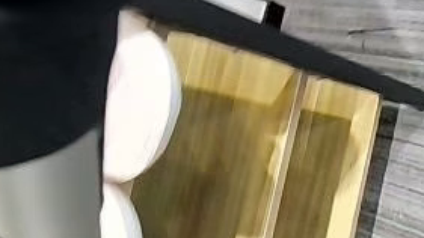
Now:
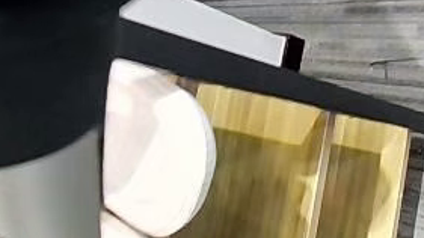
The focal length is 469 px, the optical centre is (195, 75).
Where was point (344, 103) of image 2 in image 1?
[319, 63]
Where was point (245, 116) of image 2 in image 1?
[218, 76]
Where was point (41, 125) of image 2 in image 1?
on the gripper
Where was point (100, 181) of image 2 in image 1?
on the gripper
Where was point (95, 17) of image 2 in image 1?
on the gripper
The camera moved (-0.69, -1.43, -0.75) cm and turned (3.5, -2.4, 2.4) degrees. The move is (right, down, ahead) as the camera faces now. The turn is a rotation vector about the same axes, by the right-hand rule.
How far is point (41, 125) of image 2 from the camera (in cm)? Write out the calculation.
In image 1: it moves with the camera, so can't triangulate
Estimated depth ≈ 5.2 cm
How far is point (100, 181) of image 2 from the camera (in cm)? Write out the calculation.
In image 1: it moves with the camera, so can't triangulate
Estimated depth ≈ 6.5 cm
